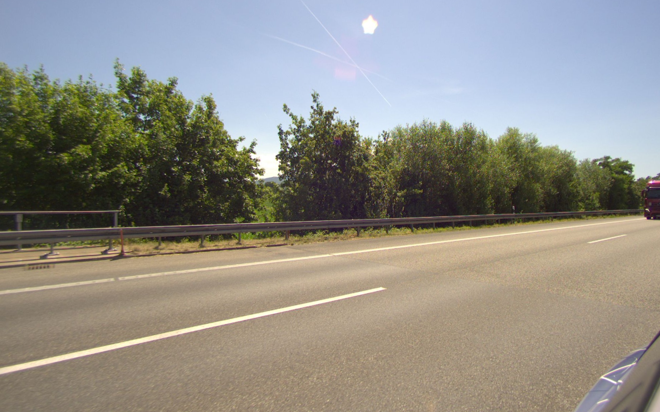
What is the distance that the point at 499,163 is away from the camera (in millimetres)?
30993

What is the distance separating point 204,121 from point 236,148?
2257 mm

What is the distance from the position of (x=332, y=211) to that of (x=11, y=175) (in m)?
14.1

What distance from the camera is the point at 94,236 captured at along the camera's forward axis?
9656mm

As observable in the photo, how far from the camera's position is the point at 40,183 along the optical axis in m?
12.2

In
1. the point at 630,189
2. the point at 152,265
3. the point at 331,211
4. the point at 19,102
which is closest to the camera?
the point at 152,265

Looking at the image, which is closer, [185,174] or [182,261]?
[182,261]

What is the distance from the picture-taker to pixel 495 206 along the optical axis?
33739 mm

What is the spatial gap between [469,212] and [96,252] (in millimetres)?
23751

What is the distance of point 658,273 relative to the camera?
7.56 metres

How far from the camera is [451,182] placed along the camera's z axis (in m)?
25.8

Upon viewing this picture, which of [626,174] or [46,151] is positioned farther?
[626,174]

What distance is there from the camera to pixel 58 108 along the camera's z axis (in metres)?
12.5

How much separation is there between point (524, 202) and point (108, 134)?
3336 centimetres

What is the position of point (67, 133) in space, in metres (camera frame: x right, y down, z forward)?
(-9.63, -2.55, 12.93)

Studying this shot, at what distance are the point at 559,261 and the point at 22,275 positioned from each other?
12.4m

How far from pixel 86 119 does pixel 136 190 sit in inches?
124

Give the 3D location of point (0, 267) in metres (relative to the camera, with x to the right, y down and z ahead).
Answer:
(-7.55, 1.37, 8.10)

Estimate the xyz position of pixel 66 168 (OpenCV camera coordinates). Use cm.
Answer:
(-884, -122, 1182)

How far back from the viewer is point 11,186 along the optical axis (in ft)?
45.8

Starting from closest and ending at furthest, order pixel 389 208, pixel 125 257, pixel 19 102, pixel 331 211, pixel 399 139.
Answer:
pixel 125 257 → pixel 19 102 → pixel 331 211 → pixel 389 208 → pixel 399 139

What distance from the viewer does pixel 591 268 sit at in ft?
26.6

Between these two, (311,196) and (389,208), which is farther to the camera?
(389,208)
